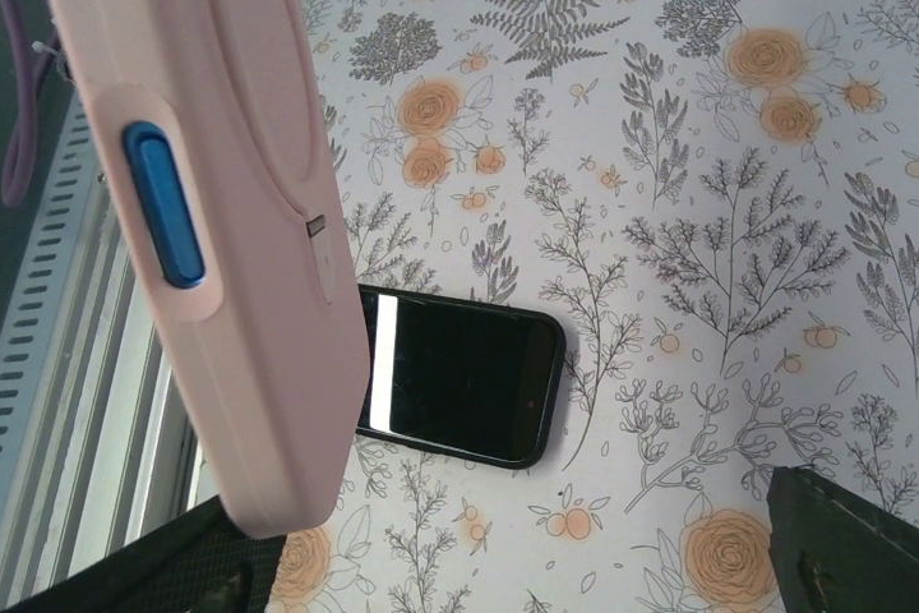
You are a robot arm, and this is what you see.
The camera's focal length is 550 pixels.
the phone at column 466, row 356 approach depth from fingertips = 16.2cm
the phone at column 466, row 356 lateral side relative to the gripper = Left
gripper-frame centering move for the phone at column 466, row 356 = 3.2cm left and 6.4cm down
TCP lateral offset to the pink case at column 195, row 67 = 3.9cm left
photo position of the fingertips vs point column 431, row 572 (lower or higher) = Higher
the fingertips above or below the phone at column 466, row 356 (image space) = Below
